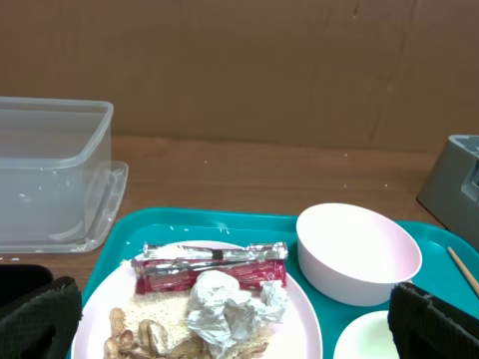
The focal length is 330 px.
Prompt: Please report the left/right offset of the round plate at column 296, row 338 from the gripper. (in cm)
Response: From here, 4.9 cm to the right.

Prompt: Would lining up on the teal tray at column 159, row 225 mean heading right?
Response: No

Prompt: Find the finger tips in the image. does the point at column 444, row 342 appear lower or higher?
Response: In the image, the point at column 444, row 342 appears lower than the finger tips.

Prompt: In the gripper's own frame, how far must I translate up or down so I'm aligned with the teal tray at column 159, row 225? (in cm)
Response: Go 14.1 cm down.

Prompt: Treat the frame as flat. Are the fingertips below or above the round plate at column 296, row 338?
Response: The fingertips appear above the round plate at column 296, row 338 in the frame.

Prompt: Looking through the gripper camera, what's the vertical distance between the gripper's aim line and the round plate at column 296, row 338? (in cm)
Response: That's 15.6 cm down, gripper frame.

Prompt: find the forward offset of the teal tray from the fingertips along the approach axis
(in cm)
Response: 24.4 cm ahead.

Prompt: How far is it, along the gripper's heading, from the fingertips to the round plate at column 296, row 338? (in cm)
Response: Approximately 10.6 cm.

